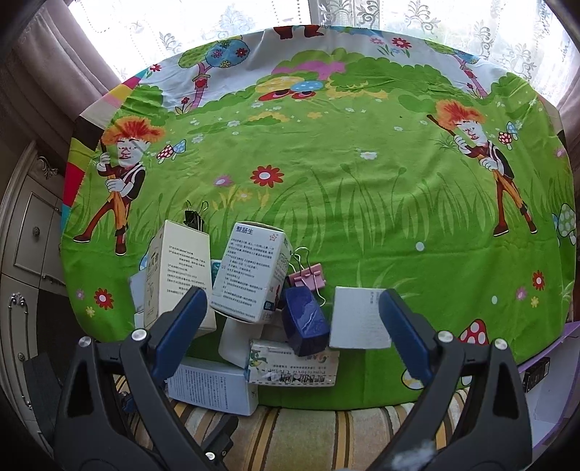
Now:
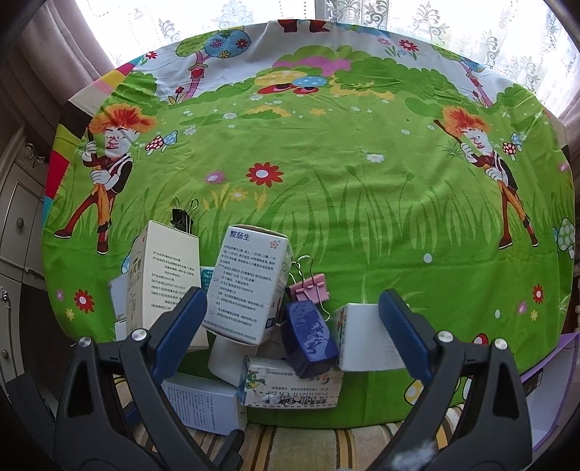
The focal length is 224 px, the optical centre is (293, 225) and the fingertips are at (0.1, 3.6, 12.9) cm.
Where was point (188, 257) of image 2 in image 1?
[200, 251]
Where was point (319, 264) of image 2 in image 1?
[316, 255]
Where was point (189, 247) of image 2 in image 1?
[200, 243]
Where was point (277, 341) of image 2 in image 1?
[279, 326]
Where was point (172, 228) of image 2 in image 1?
[185, 227]
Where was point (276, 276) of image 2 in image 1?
[274, 263]
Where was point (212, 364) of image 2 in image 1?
[221, 347]
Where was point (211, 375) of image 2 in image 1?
[221, 359]
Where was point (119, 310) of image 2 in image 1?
[138, 302]
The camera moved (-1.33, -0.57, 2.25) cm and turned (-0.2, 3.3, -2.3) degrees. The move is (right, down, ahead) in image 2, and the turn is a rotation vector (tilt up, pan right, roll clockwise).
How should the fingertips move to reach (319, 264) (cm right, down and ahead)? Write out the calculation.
In image 1: (316, 255)
Lens distortion: small
Without the rotation = (316, 255) rotated by (0.2, -3.3, 2.3) degrees = (302, 255)
Parallax in x = 302 - 319 = -17 px
Pixels from centre = 302 - 293 = 9 px
Depth = (focal length * move right - pixels from centre * move ahead) / parallax = (224 * (-1.33) - 9 * 2.25) / (-17) = (-297.92 - 20.25) / (-17) = -318.17 / (-17) = 18.7 cm
Right of the camera = (x - centre x) * depth / focal length = (319 - 293) * 18.7 / 224 = 2.2 cm
Down from the camera = (y - centre y) * depth / focal length = (264 - 225) * 18.7 / 224 = 3.3 cm
Offset = (right, down, depth) - fingertips = (2.2, 3.3, 18.7) - (0.1, 3.6, 12.9) = (2.1, -0.3, 5.8) cm
If I closed now, would that point be between the fingertips? no
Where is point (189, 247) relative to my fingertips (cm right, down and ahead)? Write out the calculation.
In image 1: (200, 243)
Lens distortion: small
Without the rotation = (200, 243) rotated by (0.2, -3.3, 2.3) degrees = (184, 239)
Parallax in y = 239 - 247 = -8 px, too small to triangulate
Depth: about 17.1 cm
Right of the camera: about -8.7 cm
Down from the camera: about 1.9 cm
Offset = (right, down, depth) - fingertips = (-8.7, 1.9, 17.1) - (0.1, 3.6, 12.9) = (-8.8, -1.7, 4.2) cm
If I closed now, would that point be between the fingertips? no
